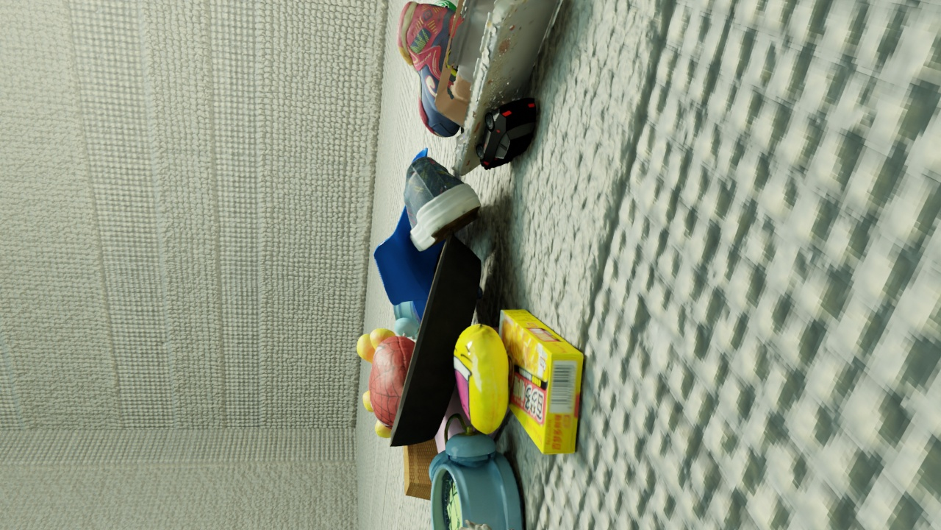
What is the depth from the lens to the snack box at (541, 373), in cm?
54.6
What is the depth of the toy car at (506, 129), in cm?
63.2
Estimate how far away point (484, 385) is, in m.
0.553
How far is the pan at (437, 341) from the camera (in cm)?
77.1
